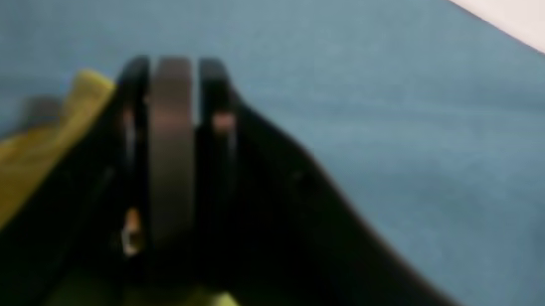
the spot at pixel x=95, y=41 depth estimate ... 220 millimetres
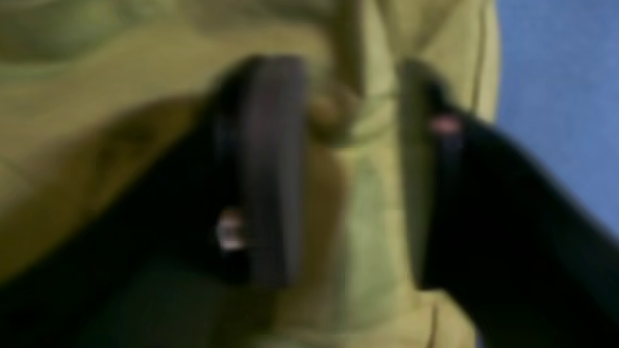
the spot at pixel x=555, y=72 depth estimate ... 160 millimetres
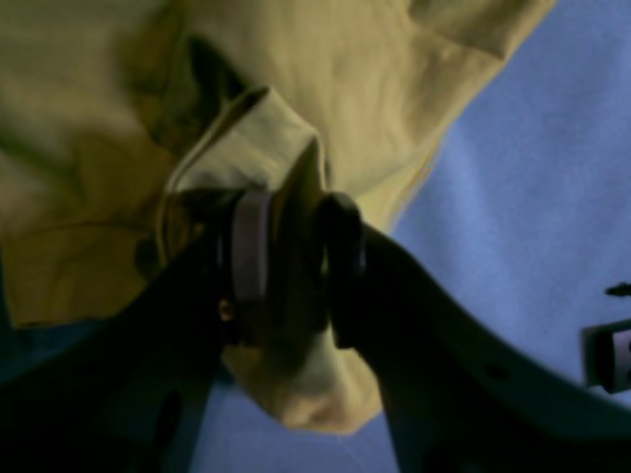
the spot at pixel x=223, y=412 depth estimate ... 184 millimetres
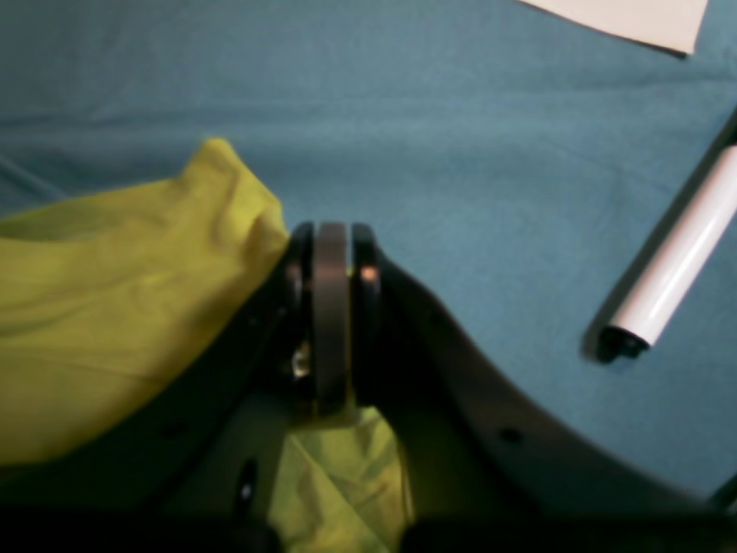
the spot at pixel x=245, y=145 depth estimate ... 203 millimetres
